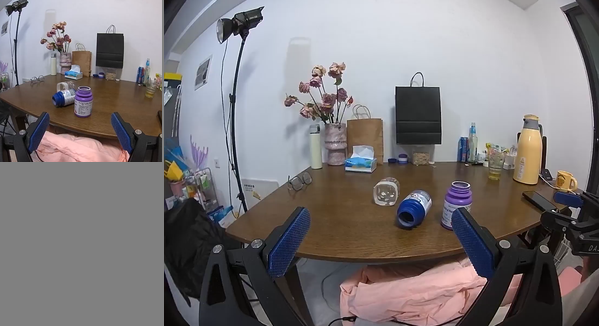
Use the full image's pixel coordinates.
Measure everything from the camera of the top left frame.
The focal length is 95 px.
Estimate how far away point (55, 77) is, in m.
0.915
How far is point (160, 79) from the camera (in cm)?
70.8
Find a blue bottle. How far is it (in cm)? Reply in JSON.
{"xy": [64, 98], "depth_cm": 36.7}
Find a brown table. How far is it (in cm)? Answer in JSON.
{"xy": [120, 105], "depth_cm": 41.2}
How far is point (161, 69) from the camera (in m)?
0.744
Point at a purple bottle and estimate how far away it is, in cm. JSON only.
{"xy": [83, 104], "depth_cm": 30.7}
